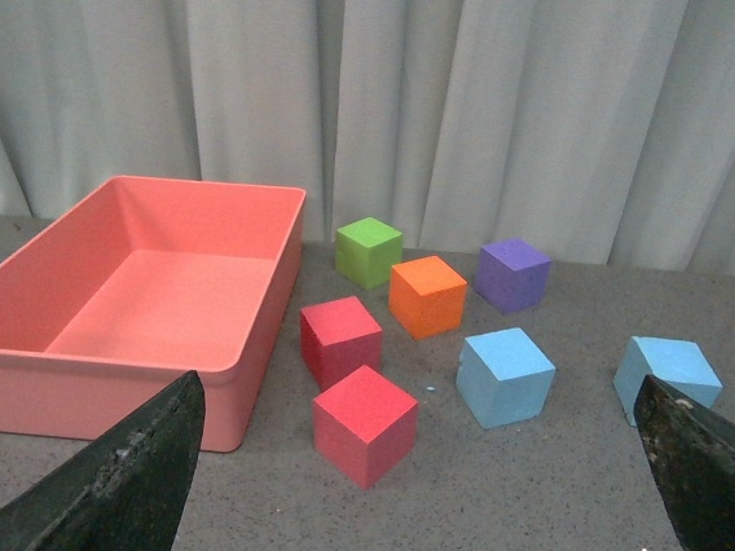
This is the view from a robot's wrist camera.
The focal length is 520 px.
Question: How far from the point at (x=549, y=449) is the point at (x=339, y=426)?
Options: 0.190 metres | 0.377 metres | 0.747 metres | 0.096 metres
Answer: 0.190 metres

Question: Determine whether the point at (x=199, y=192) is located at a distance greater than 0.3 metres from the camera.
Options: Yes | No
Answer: Yes

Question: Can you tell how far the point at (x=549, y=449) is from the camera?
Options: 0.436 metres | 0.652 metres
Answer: 0.436 metres

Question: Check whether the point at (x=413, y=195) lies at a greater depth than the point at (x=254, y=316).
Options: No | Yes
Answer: Yes

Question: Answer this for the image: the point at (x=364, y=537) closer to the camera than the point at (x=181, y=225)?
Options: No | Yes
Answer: Yes

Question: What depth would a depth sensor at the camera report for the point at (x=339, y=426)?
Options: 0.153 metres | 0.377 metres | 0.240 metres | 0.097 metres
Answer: 0.377 metres

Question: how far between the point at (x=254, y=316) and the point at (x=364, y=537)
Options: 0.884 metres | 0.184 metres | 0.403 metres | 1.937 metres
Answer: 0.184 metres

